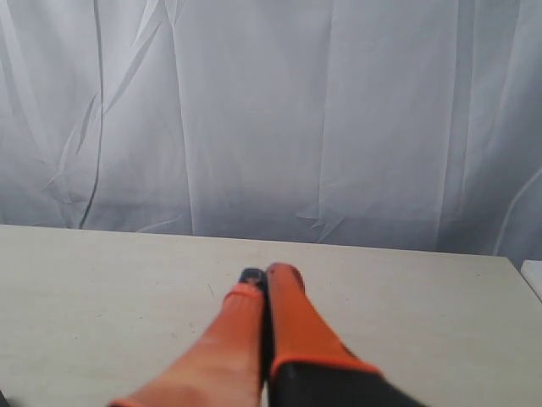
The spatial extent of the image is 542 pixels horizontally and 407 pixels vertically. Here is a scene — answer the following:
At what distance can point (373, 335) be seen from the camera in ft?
1.80

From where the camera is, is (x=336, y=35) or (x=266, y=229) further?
(x=266, y=229)

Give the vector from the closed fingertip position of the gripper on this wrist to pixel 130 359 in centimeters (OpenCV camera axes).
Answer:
(-16.5, 17.5, 38.2)

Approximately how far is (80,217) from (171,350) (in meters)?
0.44

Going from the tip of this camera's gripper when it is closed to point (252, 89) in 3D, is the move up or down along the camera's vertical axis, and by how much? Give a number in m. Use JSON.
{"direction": "up", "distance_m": 0.190}

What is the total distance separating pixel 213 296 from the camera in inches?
23.79

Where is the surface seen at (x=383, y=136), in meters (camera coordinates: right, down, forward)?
(0.189, -0.083, 0.699)

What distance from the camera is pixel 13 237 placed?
71.8 cm

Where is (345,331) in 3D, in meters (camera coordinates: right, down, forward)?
(0.099, 0.191, 0.552)

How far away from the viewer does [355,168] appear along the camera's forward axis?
73.2cm

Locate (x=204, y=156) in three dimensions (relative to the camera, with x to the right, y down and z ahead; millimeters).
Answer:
(-118, -53, 750)

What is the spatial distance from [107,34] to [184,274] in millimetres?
396

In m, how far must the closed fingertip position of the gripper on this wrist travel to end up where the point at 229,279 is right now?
0.53

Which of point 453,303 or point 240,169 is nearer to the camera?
point 453,303

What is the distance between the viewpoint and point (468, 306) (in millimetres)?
602

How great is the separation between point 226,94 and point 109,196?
12.49 inches

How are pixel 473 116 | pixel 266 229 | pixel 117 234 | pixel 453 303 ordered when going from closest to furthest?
pixel 453 303
pixel 473 116
pixel 117 234
pixel 266 229

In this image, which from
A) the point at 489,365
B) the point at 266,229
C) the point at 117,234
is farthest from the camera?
the point at 266,229

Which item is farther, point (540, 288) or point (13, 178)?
point (13, 178)

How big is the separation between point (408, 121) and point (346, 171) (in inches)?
5.19

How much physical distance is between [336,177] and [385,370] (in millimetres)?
339

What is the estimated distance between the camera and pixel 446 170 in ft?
2.35

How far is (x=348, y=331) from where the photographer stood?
551 millimetres

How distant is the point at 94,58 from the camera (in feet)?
2.25

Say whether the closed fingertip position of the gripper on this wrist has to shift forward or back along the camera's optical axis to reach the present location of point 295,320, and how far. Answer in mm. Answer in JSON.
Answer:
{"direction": "back", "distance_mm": 34}

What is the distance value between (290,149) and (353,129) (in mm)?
113

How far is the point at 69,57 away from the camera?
2.258ft
